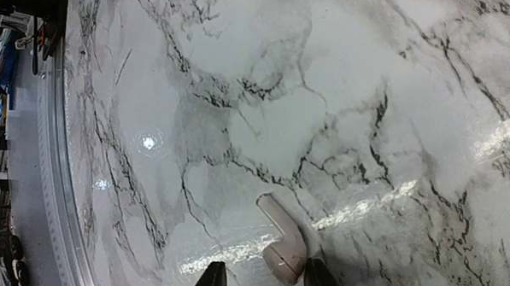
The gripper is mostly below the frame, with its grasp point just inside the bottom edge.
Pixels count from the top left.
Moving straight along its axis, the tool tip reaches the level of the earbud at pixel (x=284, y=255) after 0.7 centimetres.
